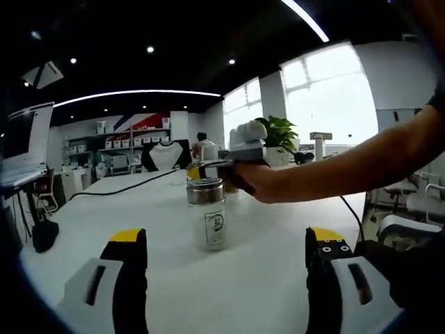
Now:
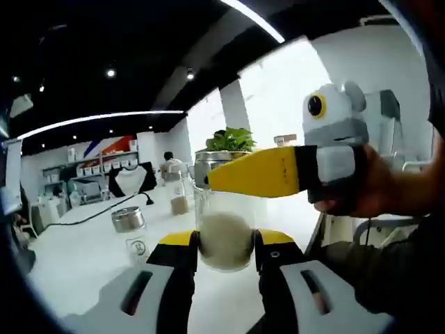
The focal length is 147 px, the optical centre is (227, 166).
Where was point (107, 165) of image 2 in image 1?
[137, 140]
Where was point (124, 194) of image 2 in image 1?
[157, 169]
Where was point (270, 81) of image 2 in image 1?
[311, 78]
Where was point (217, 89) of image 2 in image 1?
[257, 78]
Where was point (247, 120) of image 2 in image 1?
[284, 112]
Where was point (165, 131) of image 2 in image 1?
[200, 113]
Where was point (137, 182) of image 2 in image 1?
[172, 158]
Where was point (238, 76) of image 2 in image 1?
[280, 68]
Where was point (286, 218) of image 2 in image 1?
[333, 210]
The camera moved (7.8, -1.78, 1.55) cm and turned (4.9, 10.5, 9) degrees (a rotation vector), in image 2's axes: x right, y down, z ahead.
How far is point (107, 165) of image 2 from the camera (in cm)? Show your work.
Match in image 1: (137, 140)
Lens distortion: too large to triangulate
Depth: about 359.2 cm
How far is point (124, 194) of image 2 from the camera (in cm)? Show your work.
Match in image 1: (157, 169)
Lens distortion: too large to triangulate
Depth: about 99.6 cm
